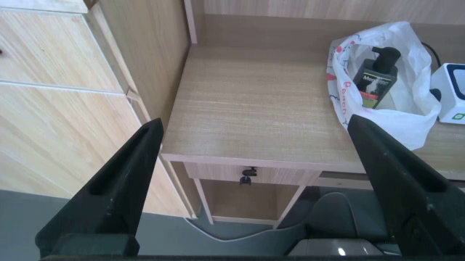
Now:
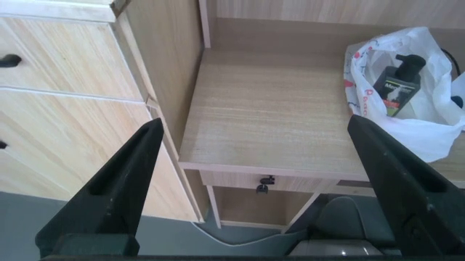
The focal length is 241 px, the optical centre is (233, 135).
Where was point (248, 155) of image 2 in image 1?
[230, 147]
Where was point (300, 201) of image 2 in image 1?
[288, 195]
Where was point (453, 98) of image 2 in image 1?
[431, 90]
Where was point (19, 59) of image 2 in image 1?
[0, 52]
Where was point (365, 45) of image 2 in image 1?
[347, 39]
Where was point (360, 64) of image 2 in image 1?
[342, 58]
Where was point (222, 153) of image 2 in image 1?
[204, 145]
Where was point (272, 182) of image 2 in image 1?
[255, 173]
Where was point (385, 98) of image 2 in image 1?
[364, 90]
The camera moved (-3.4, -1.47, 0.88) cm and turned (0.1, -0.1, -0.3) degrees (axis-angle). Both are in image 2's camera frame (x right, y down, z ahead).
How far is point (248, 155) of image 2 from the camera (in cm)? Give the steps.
Same point in image 1: (230, 147)
Lens distortion: small
Without the rotation = (230, 147) rotated by (-0.1, 0.1, 0.3) degrees = (230, 147)
Parallax in x = 230 - 248 = -18 px
Pixels from centre = 230 - 233 = -3 px
Depth = (focal length * move right - pixels from centre * move ahead) / parallax = (241 * (-3.4) - (-3) * 0.88) / (-18) = (-819.4 - (-2.64)) / (-18) = -816.76 / (-18) = 45.4 cm
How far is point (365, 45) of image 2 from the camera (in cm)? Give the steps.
Same point in image 1: (347, 39)
Lens distortion: small
Without the rotation = (347, 39) rotated by (-0.1, 0.1, 0.3) degrees = (348, 40)
Parallax in x = 348 - 365 = -17 px
Pixels from centre = 348 - 233 = 115 px
Depth = (focal length * move right - pixels from centre * move ahead) / parallax = (241 * (-3.4) - 115 * 0.88) / (-17) = (-819.4 - 101.2) / (-17) = -920.6 / (-17) = 54.2 cm
